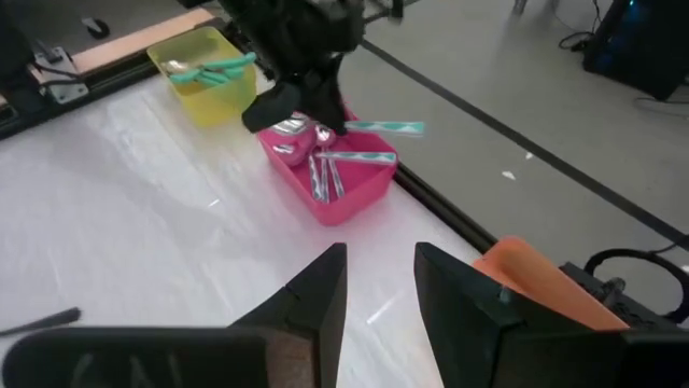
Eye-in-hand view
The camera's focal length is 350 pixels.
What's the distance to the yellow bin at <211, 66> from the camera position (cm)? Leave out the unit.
59.1
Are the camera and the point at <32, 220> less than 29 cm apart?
No.
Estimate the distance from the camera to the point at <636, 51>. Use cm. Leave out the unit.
183.0
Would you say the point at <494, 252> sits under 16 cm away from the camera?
No.
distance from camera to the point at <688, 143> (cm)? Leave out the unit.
168.8
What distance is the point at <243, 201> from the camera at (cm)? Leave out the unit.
49.1
